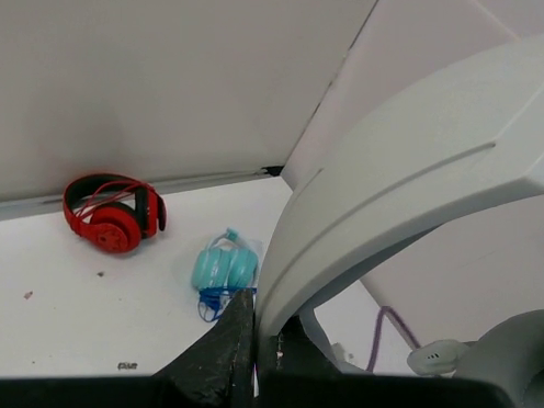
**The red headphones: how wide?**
Roughly 6 inches.

